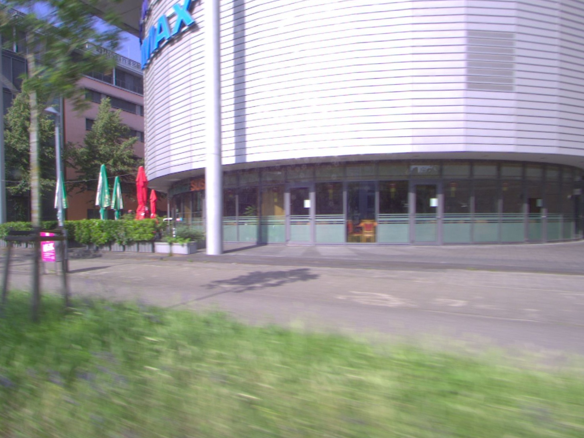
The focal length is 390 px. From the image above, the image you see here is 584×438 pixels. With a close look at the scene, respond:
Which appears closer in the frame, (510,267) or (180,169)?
(510,267)

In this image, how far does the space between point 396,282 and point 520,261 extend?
469 cm

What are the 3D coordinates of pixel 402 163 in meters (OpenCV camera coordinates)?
(4.34, -2.12, 16.15)

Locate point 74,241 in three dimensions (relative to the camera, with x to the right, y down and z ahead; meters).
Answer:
(-11.14, 1.10, 19.36)

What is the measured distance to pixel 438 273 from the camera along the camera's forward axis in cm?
989

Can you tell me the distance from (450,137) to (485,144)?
1.26 m

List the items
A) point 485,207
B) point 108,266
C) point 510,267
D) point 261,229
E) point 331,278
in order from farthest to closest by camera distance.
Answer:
point 485,207, point 261,229, point 108,266, point 510,267, point 331,278

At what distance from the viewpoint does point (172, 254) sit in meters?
14.8

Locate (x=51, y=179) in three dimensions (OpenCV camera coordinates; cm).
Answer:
(-2241, -351, 3513)

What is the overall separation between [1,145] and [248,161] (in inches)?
643

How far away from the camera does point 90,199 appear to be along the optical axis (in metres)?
42.5

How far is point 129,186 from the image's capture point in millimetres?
47731

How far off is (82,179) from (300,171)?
30669 mm

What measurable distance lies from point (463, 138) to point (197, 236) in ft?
35.4

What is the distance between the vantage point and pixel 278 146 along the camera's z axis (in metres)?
15.3

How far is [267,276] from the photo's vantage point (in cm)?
972

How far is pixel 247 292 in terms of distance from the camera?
7.74 m

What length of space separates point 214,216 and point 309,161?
438 centimetres

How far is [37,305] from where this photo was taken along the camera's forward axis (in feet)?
13.8

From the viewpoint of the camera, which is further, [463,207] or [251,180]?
[463,207]

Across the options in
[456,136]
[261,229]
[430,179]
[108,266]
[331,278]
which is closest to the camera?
[331,278]

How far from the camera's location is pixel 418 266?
35.2 ft

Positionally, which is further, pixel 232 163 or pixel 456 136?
pixel 232 163
